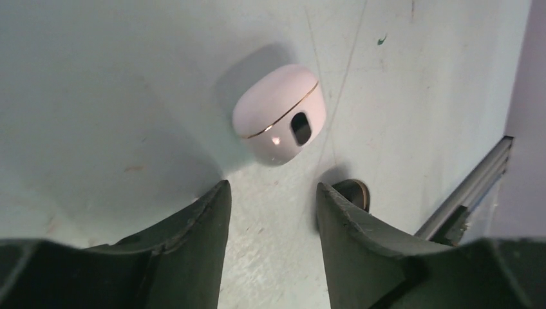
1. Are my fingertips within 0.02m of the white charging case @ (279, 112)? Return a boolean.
False
